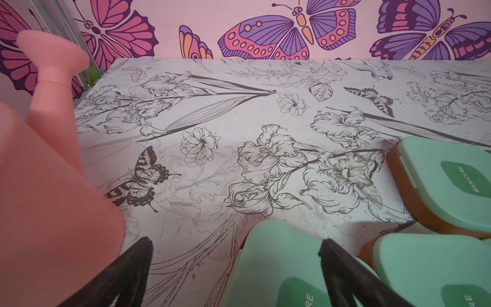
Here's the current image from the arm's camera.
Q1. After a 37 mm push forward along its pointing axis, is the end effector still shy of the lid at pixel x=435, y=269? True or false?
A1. False.

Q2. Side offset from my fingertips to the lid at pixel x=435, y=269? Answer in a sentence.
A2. Seen from the wrist camera, the lid at pixel x=435, y=269 is offset from the fingertips by 154 mm right.

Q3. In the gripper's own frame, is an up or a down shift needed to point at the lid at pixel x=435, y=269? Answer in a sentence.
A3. For pointing at the lid at pixel x=435, y=269, the required vertical shift in gripper coordinates is down.

